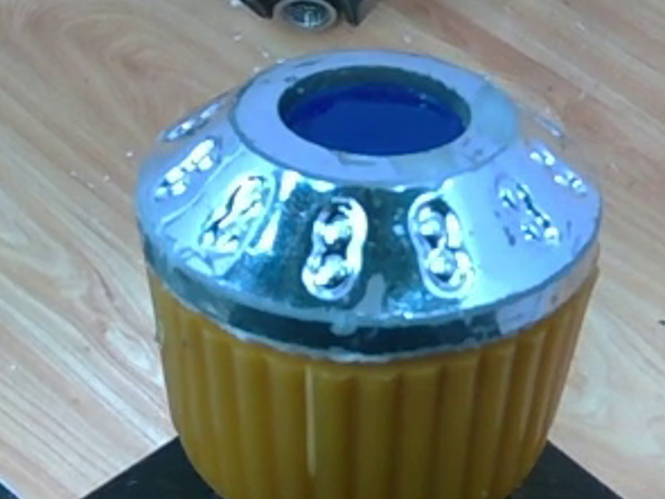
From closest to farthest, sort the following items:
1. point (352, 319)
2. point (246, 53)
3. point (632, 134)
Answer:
point (352, 319) < point (632, 134) < point (246, 53)

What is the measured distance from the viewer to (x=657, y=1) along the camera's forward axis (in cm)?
40.4

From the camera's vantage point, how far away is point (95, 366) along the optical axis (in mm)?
414

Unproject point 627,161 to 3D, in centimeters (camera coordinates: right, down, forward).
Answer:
(12.2, -3.6, 38.9)

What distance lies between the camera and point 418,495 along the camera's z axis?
3.17 inches

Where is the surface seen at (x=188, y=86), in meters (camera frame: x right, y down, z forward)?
(-0.063, -0.072, 0.438)

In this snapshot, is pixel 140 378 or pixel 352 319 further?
pixel 140 378

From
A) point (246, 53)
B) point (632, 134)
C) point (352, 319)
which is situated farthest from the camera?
point (246, 53)

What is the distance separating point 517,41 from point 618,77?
0.151 feet

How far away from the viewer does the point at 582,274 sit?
7.7cm

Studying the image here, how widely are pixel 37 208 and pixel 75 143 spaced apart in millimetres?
33

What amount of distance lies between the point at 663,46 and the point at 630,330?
0.122m

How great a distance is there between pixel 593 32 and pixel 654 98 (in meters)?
0.039

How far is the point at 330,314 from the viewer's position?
69mm

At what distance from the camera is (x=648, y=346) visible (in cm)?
37.0

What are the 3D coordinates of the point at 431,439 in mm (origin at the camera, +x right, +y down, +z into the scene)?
(8, 15, 77)

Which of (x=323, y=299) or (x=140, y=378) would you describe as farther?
(x=140, y=378)

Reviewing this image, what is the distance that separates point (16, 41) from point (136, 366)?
166mm

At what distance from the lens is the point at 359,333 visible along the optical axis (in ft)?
0.228

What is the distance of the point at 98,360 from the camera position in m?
0.414

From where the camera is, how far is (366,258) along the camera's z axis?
71 millimetres

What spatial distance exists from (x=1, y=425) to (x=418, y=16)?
248mm
